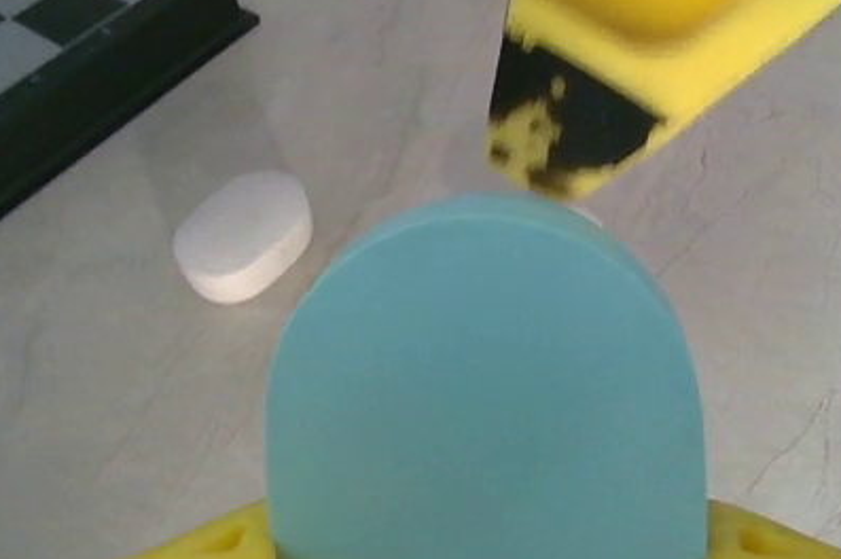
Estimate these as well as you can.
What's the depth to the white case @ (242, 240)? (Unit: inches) Roughly 12.9 inches.
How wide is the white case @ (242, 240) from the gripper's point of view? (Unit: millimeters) Maybe 58 millimeters.
